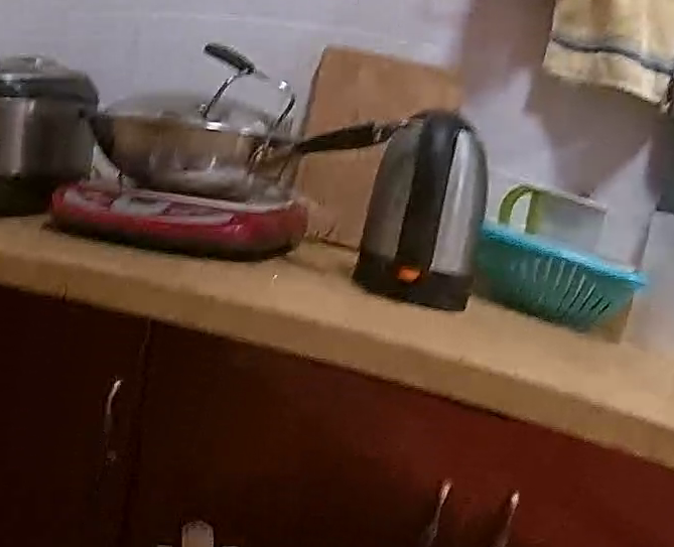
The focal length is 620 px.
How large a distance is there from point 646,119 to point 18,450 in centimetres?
115.7

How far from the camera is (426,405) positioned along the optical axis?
1.892 ft

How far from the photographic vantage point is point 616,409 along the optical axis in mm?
542

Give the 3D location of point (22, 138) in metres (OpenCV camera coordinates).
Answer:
(-0.429, -0.211, 0.793)

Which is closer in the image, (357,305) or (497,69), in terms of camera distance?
(357,305)

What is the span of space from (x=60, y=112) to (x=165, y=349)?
461 mm

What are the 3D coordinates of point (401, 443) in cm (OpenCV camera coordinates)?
(6.5, 16.1, 58.7)

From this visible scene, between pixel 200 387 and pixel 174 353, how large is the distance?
0.044 metres

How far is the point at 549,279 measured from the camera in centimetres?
83.5

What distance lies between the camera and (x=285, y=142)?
2.599 feet

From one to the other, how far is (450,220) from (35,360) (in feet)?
1.649

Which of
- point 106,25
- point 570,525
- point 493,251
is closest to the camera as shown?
point 570,525

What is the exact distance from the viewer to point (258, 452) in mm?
613

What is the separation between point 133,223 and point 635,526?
66.0 cm

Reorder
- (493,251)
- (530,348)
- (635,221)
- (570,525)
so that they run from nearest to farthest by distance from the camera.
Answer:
(570,525), (530,348), (493,251), (635,221)

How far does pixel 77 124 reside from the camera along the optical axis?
0.882 metres

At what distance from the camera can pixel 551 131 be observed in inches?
41.99

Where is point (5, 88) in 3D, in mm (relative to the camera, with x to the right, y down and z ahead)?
(-439, -283, 759)

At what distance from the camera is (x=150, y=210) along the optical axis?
733 millimetres

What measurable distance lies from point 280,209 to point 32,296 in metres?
0.376

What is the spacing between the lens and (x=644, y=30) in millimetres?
918

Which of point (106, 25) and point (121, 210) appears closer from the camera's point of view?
point (121, 210)
